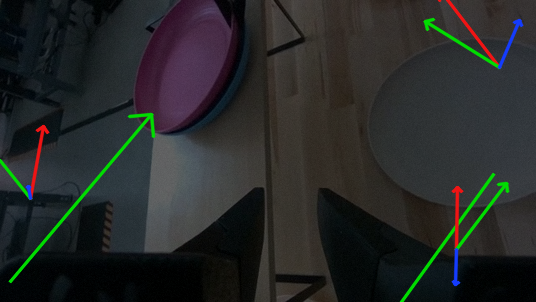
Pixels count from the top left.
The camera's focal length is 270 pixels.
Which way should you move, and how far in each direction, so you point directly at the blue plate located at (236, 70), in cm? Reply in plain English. The offset is 4.8 cm to the left and 3.8 cm up.
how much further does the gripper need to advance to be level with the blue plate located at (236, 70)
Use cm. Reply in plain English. Something like 22.4 cm.
